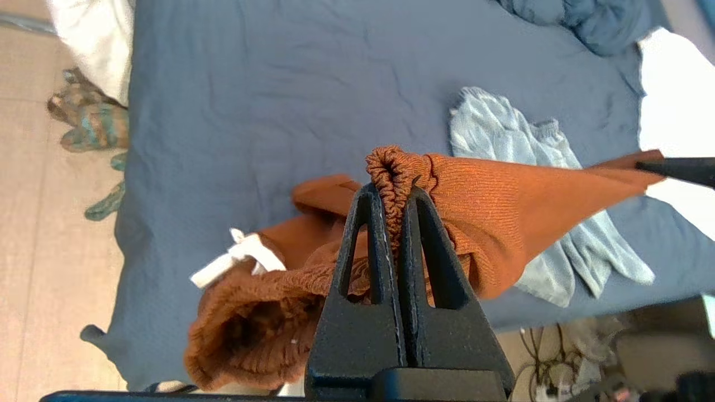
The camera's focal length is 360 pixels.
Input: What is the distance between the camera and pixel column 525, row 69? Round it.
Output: around 101 cm
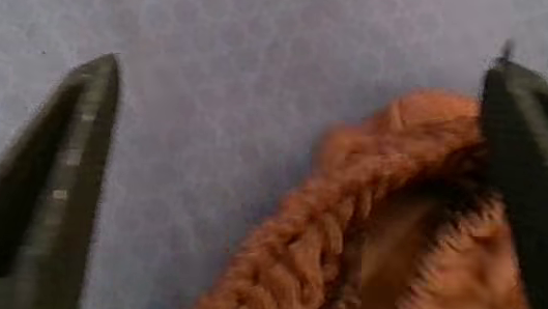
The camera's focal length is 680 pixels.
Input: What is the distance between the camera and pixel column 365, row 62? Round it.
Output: around 17 cm
